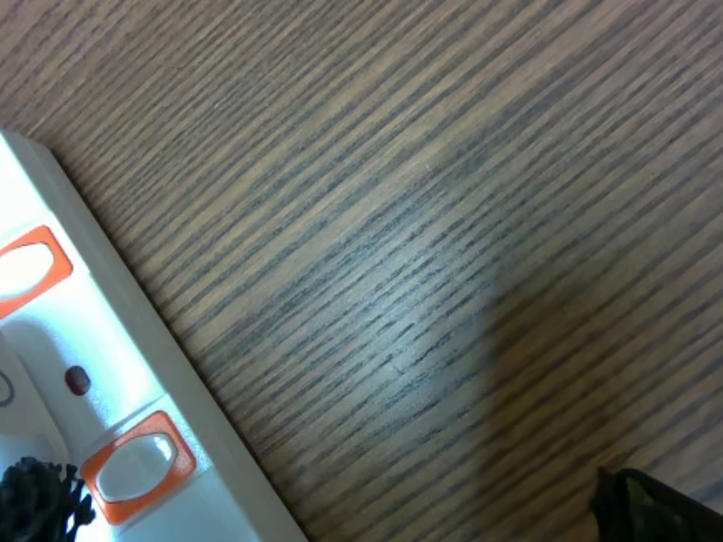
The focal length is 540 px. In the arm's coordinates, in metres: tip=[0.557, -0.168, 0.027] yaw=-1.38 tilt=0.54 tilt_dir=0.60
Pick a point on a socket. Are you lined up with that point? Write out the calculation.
Socket: at (45, 318)
Going straight down, the gripper lands at: (377, 454)
Gap right in the picture ~ -0.073 m
Gap up in the picture ~ 0.030 m
Picture right, in the arm's axes = (cos(yaw), sin(yaw)) = (cos(-1.38), sin(-1.38)) = (0.190, -0.982)
Picture up, in the arm's axes = (-sin(yaw), cos(yaw)) = (0.982, 0.190)
Move = gap right * picture right + gap up * picture up = -0.073 * (0.190, -0.982) + 0.030 * (0.982, 0.190) = (0.016, 0.077) m
Target = tip + move = (0.557, -0.168) + (0.016, 0.077) = (0.573, -0.091) m
Distance to move = sqrt(0.016**2 + 0.077**2) = 0.079 m
Lined up (within 0.02 m)? 0.079 >= 0.02, so no
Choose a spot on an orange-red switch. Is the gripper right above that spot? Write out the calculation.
Orange-red switch: at (135, 466)
Going straight down, the gripper lands at: (377, 454)
Gap right in the picture ~ -0.048 m
Gap up in the picture ~ -0.001 m
Picture right, in the arm's axes = (cos(yaw), sin(yaw)) = (cos(-1.38), sin(-1.38)) = (0.190, -0.982)
Picture up, in the arm's axes = (-sin(yaw), cos(yaw)) = (0.982, 0.190)
Move = gap right * picture right + gap up * picture up = -0.048 * (0.190, -0.982) + (-0.001) * (0.982, 0.190) = (-0.010, 0.047) m
Target = tip + move = (0.557, -0.168) + (-0.010, 0.047) = (0.547, -0.121) m
Distance to move = sqrt((-0.010)**2 + 0.047**2) = 0.048 m
Lined up (within 0.02 m)? 0.048 >= 0.02, so no
